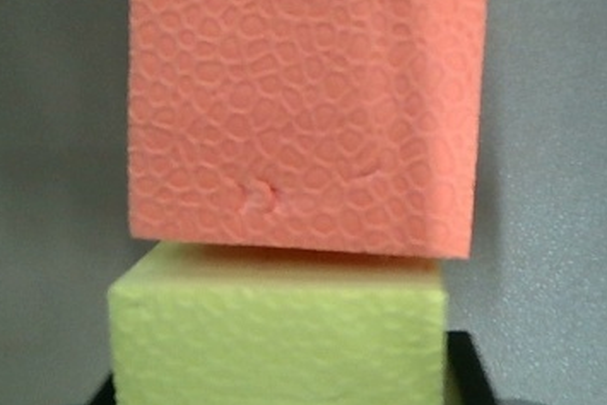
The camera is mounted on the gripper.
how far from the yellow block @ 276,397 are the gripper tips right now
Looks like 0.052m.
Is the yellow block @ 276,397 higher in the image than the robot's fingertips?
No.
